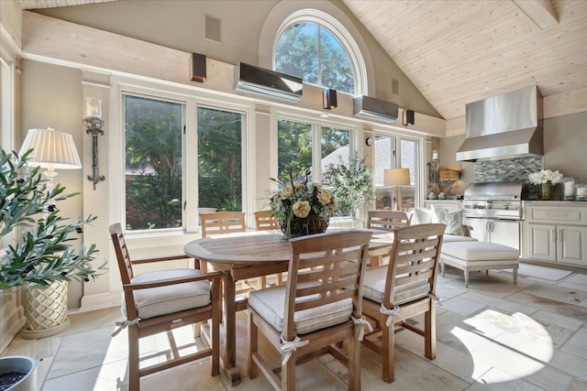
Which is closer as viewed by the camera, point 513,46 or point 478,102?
point 513,46

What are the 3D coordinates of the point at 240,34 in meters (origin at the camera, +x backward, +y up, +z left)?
(-3.64, 2.10, 0.69)

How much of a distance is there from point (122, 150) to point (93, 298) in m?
1.53

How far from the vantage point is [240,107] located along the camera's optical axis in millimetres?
3752

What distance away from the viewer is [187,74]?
326 cm

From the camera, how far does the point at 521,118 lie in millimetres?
4781

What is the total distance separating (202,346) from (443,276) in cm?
331

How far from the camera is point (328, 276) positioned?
1418mm

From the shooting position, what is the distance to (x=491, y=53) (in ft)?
14.8

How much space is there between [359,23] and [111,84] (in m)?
4.10

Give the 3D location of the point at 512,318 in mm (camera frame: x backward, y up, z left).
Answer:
(-2607, -1143, -2035)

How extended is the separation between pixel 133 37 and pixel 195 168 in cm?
153

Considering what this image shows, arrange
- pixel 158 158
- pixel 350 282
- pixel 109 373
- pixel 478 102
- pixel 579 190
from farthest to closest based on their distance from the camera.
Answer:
pixel 478 102 > pixel 579 190 > pixel 158 158 > pixel 109 373 > pixel 350 282

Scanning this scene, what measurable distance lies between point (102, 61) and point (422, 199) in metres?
5.82

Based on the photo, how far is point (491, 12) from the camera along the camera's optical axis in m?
4.02

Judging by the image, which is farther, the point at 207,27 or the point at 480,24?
the point at 480,24

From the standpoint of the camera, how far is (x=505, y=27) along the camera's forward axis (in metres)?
4.10

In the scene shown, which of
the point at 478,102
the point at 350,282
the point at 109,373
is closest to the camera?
the point at 350,282

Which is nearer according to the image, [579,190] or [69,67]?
[69,67]

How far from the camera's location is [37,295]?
2305 mm

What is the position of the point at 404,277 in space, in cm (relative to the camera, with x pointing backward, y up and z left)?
(-180, -53, -72)

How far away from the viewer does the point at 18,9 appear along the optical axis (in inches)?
95.7

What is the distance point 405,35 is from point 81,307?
592 centimetres
